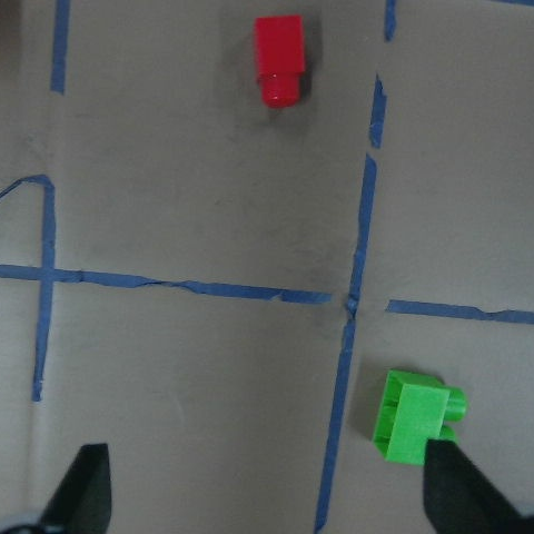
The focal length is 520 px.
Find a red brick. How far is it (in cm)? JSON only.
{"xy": [279, 56], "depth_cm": 34.9}
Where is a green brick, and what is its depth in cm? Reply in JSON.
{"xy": [414, 418], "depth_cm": 38.8}
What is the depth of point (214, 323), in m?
0.41
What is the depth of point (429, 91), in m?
0.39
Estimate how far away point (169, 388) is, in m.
0.41
